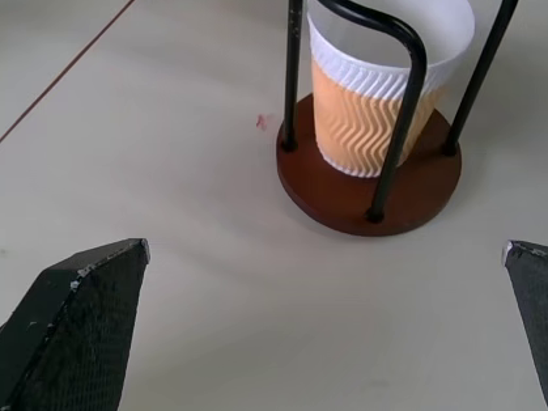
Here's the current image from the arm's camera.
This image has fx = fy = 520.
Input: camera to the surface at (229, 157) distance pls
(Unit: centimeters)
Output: 29.5 cm
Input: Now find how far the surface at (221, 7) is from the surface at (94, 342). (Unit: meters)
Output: 0.330 m
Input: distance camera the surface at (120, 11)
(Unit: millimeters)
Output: 364 mm
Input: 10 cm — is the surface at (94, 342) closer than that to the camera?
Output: Yes
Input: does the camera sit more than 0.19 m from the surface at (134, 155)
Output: Yes
